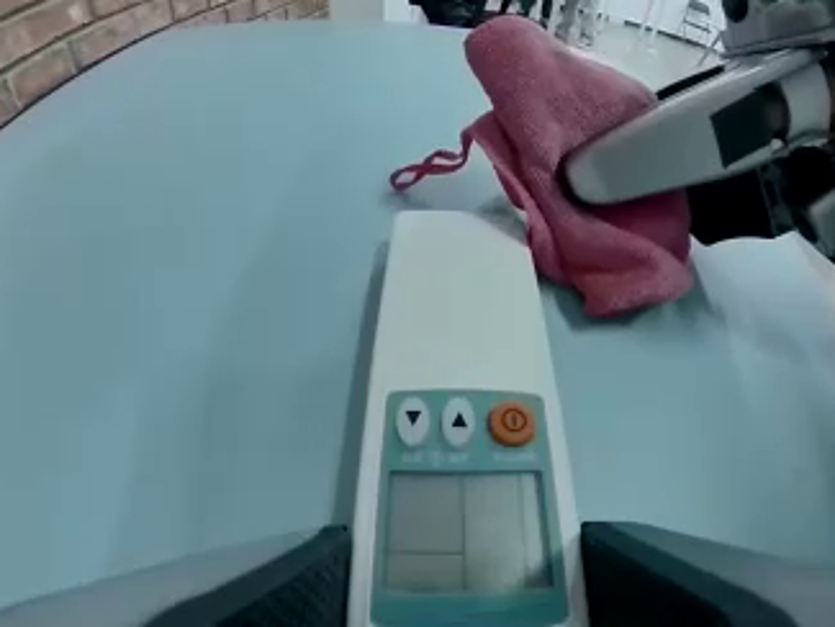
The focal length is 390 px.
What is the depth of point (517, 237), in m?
0.150
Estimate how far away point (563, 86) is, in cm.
12.9
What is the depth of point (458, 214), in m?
0.159
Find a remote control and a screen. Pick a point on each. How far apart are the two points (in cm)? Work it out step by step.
Remote control: pixel (461, 384), depth ≈ 11.6 cm
Screen: pixel (461, 556), depth ≈ 8.4 cm
Difference in the image plane ≈ 3.7 cm
Depth difference = 11.6 - 8.4 = 3.2 cm
Straight-line distance = √(difference in the image plane² + depth difference²) = √(3.7² + 3.2²) = 4.9 cm
